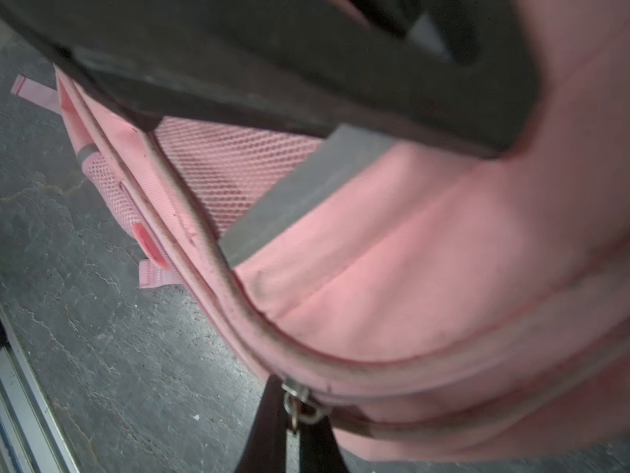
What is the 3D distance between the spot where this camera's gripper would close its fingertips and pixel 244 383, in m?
0.153

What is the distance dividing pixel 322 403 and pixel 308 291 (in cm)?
3.1

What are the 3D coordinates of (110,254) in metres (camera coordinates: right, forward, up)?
(-0.218, 0.263, -0.017)

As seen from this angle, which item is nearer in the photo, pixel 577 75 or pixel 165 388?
pixel 577 75

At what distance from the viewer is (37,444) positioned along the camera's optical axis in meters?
0.248

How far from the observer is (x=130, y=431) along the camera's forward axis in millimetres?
232

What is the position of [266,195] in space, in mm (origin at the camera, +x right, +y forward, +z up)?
(-13, 66, 10)

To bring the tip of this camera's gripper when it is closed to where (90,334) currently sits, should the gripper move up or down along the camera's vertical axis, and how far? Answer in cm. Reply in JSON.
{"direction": "down", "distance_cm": 4.5}

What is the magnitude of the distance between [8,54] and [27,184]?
20.7cm

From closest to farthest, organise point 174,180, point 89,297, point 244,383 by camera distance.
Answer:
point 174,180 < point 244,383 < point 89,297

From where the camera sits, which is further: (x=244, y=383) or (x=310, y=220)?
(x=244, y=383)

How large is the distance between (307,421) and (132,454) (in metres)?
0.271

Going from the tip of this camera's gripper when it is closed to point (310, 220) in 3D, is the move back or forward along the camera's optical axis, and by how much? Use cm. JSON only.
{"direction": "back", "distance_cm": 3.1}

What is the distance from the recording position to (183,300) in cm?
24.1

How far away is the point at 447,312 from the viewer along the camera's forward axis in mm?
64

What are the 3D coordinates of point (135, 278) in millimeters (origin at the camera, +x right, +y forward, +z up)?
(-183, 254, -40)

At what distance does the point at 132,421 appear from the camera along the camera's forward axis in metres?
0.233

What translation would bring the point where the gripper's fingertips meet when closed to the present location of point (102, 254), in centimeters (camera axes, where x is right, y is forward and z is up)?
(-21.9, 17.1, 3.3)

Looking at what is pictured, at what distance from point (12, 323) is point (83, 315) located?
0.108 metres

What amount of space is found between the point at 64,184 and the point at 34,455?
27.4 centimetres

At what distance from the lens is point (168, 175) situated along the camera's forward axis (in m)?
0.077

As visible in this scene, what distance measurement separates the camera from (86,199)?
27.9 cm

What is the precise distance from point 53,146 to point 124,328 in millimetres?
241

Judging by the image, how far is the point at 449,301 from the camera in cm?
6.3

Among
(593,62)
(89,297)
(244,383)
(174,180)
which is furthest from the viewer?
(89,297)

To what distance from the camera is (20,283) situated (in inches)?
11.03

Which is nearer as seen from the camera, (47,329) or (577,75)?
(577,75)
